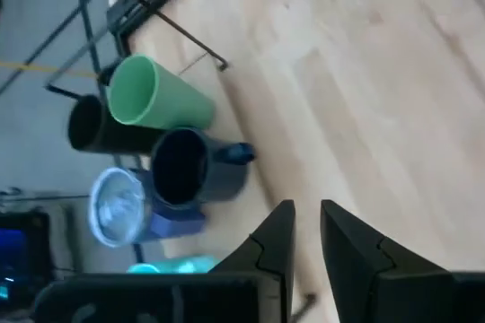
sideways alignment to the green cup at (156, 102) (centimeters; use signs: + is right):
-15.3
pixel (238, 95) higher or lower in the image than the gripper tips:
higher
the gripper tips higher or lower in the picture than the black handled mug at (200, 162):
lower
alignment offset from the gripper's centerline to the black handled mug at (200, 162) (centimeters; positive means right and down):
(-11.7, 7.3)
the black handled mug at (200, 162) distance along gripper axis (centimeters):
26.3
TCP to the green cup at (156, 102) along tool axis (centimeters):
23.7
